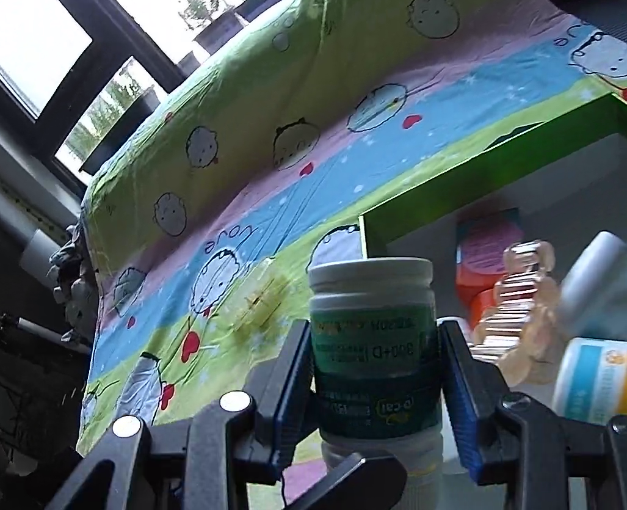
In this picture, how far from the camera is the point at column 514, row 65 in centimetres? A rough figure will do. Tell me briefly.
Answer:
36 cm.
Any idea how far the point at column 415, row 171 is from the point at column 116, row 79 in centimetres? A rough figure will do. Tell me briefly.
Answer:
My estimate is 133 cm.
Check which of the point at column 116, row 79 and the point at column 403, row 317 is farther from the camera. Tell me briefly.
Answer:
That would be the point at column 116, row 79.
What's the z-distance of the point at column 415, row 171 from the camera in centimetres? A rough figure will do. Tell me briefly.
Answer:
That's 36 cm.
